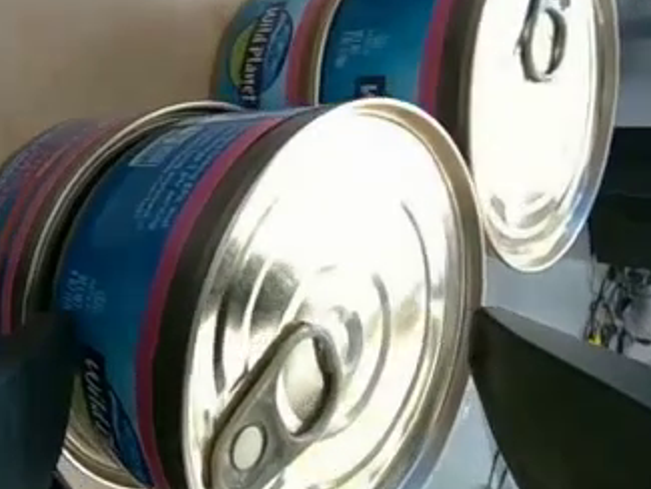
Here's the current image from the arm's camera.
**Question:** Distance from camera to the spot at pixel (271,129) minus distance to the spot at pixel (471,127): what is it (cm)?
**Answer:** -3.9

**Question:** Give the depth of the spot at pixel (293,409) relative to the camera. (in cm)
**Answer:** 10.7

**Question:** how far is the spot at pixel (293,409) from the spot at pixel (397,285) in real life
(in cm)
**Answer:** 3.2

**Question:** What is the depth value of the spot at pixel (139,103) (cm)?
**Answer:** 16.7

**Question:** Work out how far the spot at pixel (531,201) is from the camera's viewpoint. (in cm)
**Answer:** 16.9

